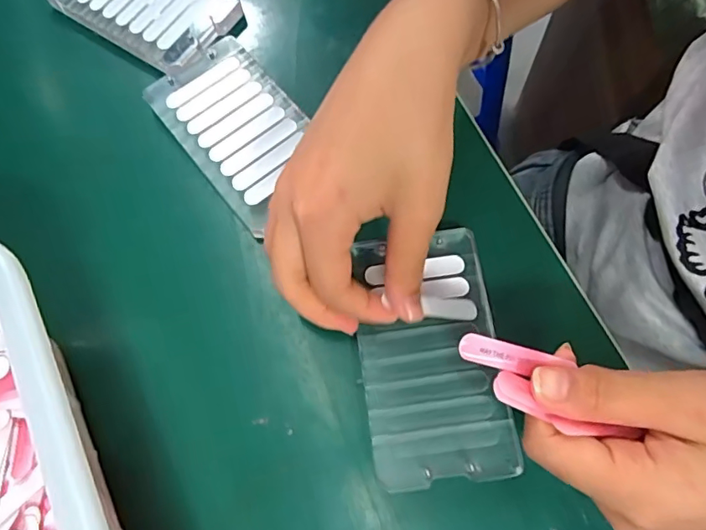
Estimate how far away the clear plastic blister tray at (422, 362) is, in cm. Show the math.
Edge pixels: (438, 229), (475, 481)
Real size ≈ 12.7 cm
Apparent size = √((475 - 438)² + (481 - 229)²) = 255 px
Focal length ≈ 510 px
Distance = focal length · real size / apparent size = 510 · 12.7 / 255 = 25.4 cm
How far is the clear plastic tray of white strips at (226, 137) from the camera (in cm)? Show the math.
Edge pixels: (143, 90), (263, 237)
Real size ≈ 11.4 cm
Apparent size = √((263 - 143)² + (237 - 90)²) = 190 px
Distance = focal length · real size / apparent size = 510 · 11.4 / 190 = 30.6 cm
